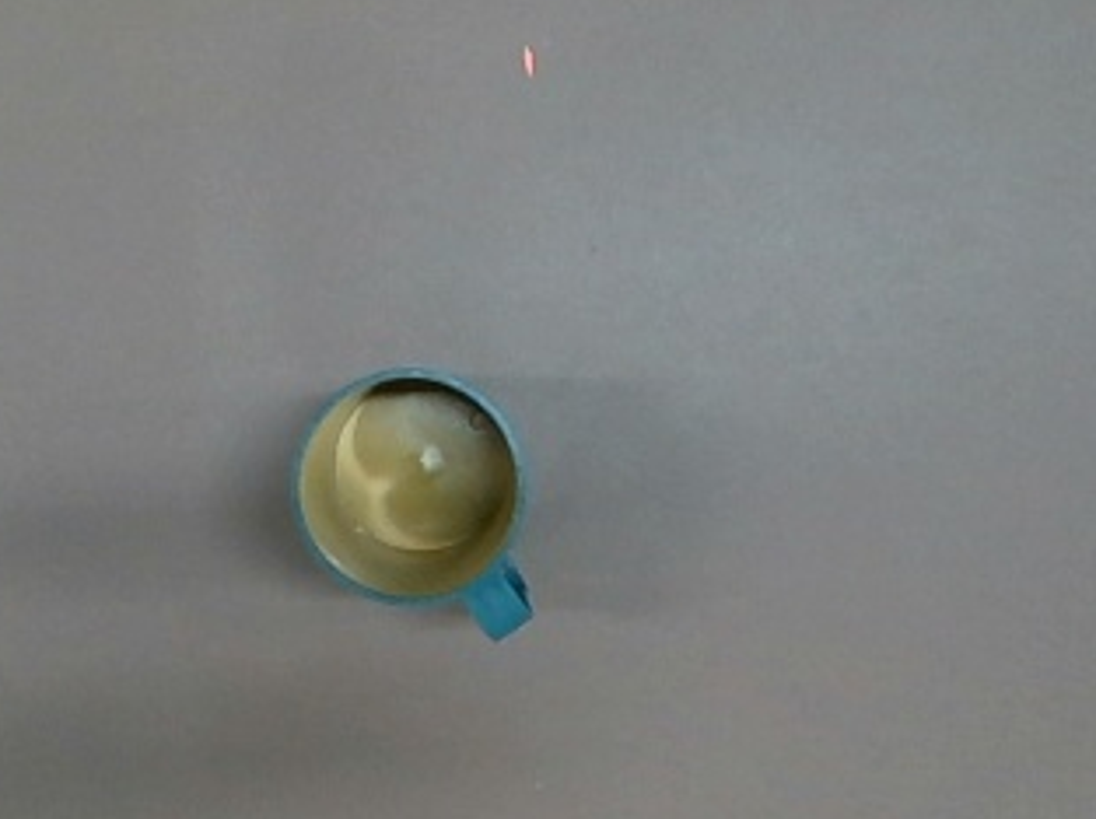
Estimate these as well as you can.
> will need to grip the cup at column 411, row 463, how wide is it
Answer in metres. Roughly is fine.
Around 0.09 m across.
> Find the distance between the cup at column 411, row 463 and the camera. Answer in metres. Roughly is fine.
It's roughly 0.56 m from the lens.
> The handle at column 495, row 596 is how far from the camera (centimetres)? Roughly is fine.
I'd estimate 53 cm.
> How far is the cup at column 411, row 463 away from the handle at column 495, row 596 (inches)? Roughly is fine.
About 3 in.
